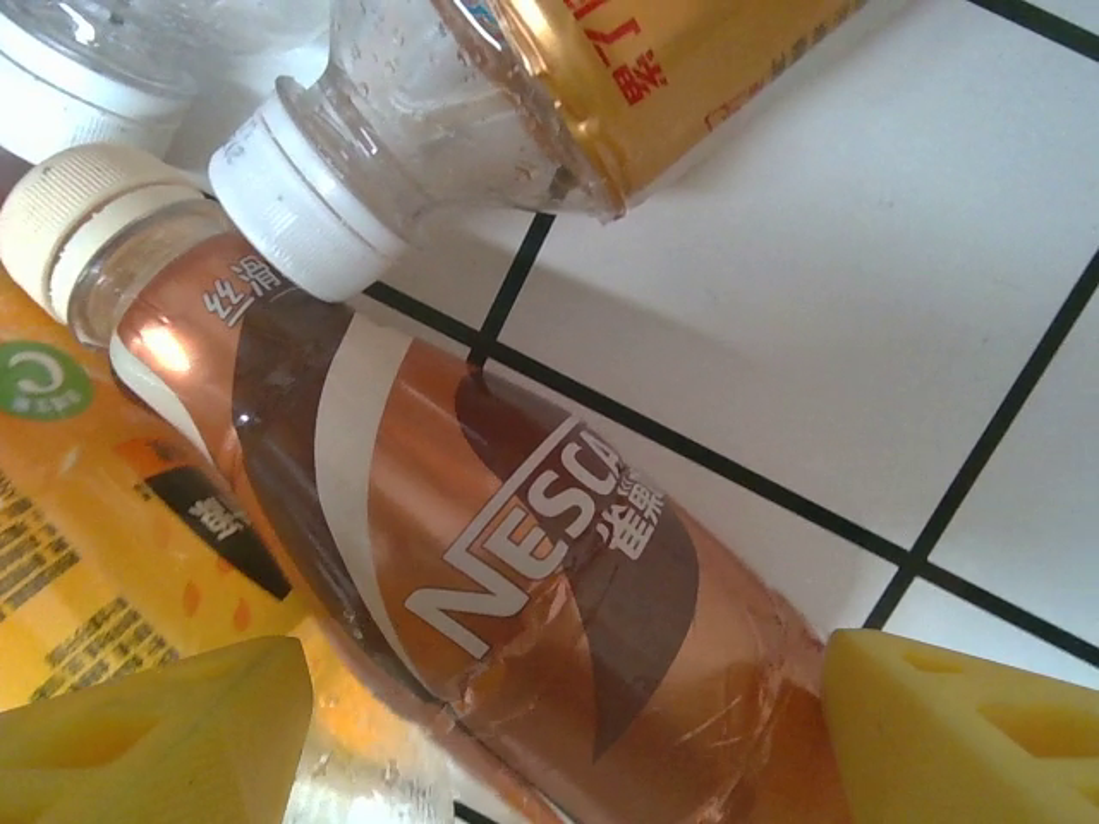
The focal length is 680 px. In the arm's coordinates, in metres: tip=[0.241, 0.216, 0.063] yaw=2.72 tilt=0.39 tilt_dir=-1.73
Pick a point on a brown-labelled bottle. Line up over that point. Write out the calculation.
Brown-labelled bottle: at (505, 579)
Spot straight below the gripper: (564, 669)
Error right in the image ~ -0.008 m
Error up in the image ~ 0.013 m
Image right, in the arm's axes = (cos(yaw), sin(yaw)) = (cos(2.72), sin(2.72)) = (-0.912, 0.409)
Image up, in the arm's axes = (-sin(yaw), cos(yaw)) = (-0.409, -0.912)
Move = error right * image right + error up * image up = -0.008 * (-0.912, 0.409) + 0.013 * (-0.409, -0.912) = (0.002, -0.015) m
Target = tip + move = (0.241, 0.216) + (0.002, -0.015) = (0.243, 0.201) m
Length of the move = sqrt(0.002**2 + (-0.015)**2) = 0.015 m
Lined up already (within 0.02 m)? 0.015 < 0.02, so yes
